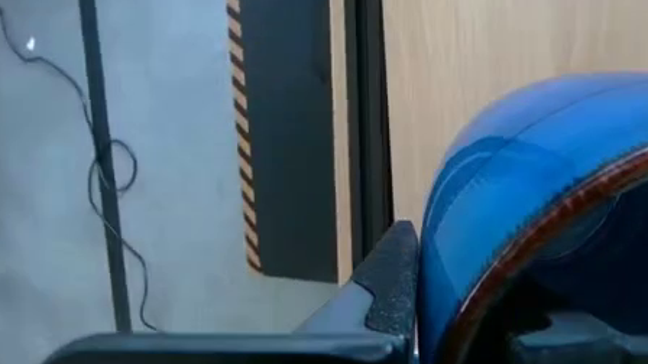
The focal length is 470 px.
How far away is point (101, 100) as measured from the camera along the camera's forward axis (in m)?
1.545

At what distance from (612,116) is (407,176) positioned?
14.3 centimetres

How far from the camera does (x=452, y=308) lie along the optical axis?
0.069 meters

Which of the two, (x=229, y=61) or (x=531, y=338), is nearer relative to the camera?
(x=531, y=338)

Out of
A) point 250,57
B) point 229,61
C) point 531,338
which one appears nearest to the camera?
point 531,338

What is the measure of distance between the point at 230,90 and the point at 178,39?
230 mm

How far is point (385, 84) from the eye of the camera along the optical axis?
0.219 meters

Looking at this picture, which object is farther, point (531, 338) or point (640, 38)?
point (640, 38)

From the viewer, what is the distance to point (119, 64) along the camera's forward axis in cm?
149.5

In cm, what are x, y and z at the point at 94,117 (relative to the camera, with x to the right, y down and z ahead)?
(-72.3, -20.8, 157.2)

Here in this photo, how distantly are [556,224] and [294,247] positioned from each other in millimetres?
1211

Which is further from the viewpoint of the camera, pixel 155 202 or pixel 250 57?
pixel 155 202

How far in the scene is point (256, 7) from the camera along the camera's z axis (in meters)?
1.054

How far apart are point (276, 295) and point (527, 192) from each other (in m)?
1.321

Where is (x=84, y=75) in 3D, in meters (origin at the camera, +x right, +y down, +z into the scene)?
(-0.757, -0.342, 1.569)

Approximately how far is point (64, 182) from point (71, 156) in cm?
9.9

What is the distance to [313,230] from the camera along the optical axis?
1223 millimetres

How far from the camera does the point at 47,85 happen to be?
1.654 metres

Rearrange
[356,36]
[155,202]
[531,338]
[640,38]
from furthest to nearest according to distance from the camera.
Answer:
1. [155,202]
2. [356,36]
3. [640,38]
4. [531,338]

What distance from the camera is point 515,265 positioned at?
0.211 feet

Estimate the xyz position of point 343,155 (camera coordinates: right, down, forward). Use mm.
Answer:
(11, -15, 258)

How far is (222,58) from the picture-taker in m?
1.321

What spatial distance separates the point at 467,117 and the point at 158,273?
1.490 metres
